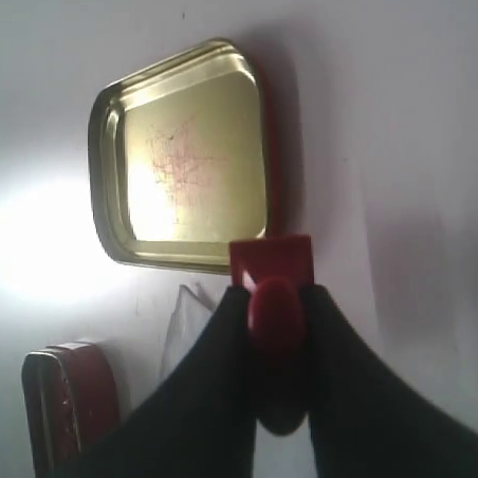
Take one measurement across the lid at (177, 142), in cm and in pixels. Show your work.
Real size ~ 9.1 cm
Edges: (172, 58), (185, 268)
Size in the image = sqrt((185 - 172)**2 + (268 - 58)**2) = 210 px
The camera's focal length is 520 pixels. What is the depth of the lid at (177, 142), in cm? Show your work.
Depth = focal length * real size / size in the image = 520 * 9.1 / 210 = 22.5 cm
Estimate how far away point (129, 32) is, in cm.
25.7
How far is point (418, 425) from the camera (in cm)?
6.6
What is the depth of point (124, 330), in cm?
27.2
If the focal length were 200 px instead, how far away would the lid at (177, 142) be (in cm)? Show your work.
Depth = focal length * real size / size in the image = 200 * 9.1 / 210 = 8.7 cm
